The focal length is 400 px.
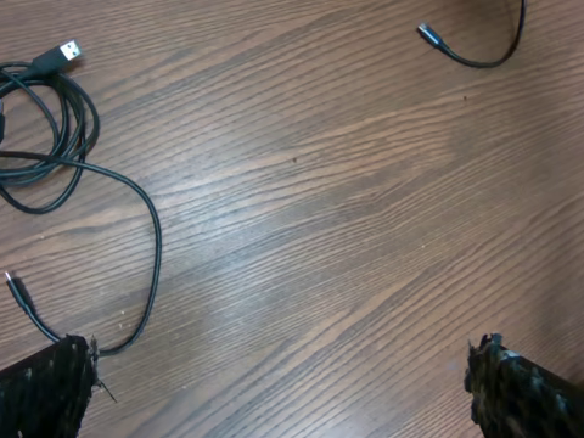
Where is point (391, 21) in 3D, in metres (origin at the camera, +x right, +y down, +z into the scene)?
(0.108, -0.216, 0.432)

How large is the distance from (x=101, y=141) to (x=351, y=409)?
0.323 metres

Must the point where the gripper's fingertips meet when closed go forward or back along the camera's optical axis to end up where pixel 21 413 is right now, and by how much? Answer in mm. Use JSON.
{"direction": "back", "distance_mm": 24}

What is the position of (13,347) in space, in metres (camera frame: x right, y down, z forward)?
(-0.213, 0.098, 0.297)

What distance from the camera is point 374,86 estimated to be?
0.414m

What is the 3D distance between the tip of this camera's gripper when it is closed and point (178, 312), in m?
0.258

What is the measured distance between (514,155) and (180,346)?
0.406 m

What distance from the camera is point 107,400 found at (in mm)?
308

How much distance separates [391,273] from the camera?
1.271 feet

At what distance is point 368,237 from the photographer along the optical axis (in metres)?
0.386

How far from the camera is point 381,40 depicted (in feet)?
1.395

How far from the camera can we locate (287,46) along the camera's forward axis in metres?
0.395

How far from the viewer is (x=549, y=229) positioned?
44.6 centimetres

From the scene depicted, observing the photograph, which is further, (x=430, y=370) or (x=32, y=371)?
(x=430, y=370)

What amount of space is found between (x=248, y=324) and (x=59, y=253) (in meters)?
0.166

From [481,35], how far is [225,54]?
30.3 cm

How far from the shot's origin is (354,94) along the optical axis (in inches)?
16.01

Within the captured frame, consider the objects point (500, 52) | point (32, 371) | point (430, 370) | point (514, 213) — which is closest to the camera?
point (32, 371)

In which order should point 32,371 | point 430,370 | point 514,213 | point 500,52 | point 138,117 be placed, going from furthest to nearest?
point 500,52, point 514,213, point 430,370, point 138,117, point 32,371

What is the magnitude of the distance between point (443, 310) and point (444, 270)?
4.0cm

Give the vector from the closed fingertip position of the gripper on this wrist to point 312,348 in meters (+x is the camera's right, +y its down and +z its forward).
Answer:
(0.020, 0.083, 0.261)

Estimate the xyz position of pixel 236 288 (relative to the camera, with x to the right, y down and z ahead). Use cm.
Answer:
(-4.9, 6.1, 34.7)

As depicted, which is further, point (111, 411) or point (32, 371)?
point (111, 411)

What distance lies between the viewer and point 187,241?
0.342 m

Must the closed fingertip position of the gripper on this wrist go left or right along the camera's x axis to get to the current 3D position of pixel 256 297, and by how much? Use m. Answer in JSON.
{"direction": "left", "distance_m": 0.030}

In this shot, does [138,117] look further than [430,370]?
No

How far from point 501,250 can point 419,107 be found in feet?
0.579
